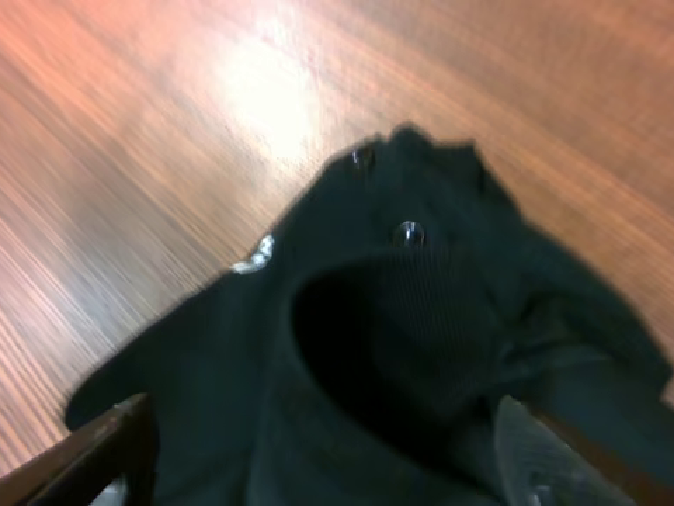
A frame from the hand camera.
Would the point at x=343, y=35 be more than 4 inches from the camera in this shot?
yes
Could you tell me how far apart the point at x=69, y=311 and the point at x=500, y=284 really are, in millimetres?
245 millimetres or so.
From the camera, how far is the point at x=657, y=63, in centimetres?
Around 20.1 centimetres.
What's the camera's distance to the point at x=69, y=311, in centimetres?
Looks like 27.3 centimetres.
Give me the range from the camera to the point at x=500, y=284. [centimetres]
19.3 centimetres.
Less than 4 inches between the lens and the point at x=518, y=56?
no
